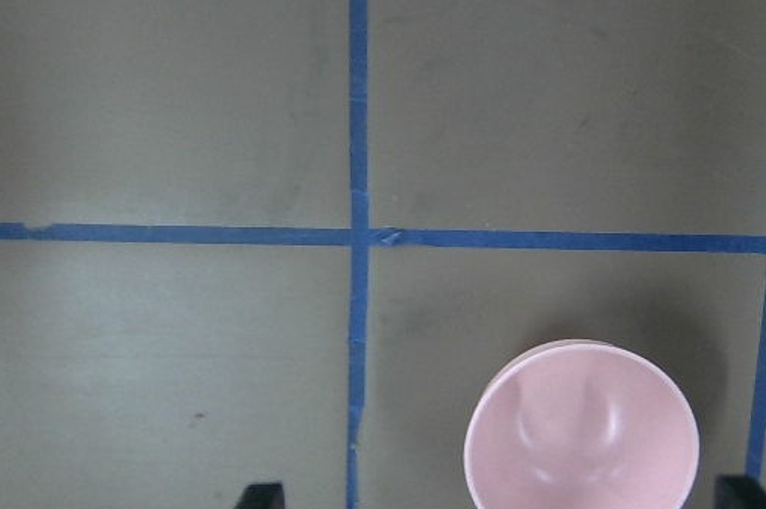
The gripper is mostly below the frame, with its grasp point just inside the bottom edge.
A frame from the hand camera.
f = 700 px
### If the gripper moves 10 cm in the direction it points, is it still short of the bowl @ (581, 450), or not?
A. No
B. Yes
B. Yes

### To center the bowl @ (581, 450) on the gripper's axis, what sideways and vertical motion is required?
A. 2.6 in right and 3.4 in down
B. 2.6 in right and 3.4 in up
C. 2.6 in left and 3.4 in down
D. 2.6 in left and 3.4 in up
A. 2.6 in right and 3.4 in down

